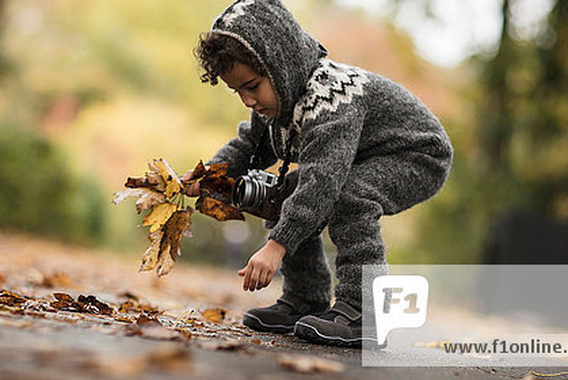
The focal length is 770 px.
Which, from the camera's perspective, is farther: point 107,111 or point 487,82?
point 107,111

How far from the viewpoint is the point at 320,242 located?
2.89 m

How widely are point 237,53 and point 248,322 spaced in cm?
95

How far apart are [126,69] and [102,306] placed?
573 inches

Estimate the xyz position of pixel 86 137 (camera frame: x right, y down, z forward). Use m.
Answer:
(-3.76, -0.99, 14.52)

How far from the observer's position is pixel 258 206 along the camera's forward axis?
8.84 feet

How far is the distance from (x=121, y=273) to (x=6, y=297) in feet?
15.6

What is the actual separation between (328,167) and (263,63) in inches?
16.5

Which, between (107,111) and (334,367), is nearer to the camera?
(334,367)

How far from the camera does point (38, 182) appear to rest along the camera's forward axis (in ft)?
35.8

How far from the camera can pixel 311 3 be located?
17493 mm

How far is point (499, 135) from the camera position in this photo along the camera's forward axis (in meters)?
10.3

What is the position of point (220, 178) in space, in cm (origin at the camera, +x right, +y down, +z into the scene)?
(-23, -4, 277)

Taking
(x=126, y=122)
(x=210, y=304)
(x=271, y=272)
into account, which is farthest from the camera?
(x=126, y=122)

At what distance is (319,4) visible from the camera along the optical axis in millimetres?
17790

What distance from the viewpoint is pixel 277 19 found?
102 inches

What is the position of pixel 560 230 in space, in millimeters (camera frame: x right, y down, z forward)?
(2501, 361, 6963)

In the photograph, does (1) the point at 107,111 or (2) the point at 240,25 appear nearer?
(2) the point at 240,25

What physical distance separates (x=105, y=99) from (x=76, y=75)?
741 mm

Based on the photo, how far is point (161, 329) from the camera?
218cm

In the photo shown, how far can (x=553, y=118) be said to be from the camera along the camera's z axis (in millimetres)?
11022

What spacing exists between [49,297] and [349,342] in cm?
114

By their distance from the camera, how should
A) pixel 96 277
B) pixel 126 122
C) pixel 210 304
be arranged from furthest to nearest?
pixel 126 122, pixel 96 277, pixel 210 304
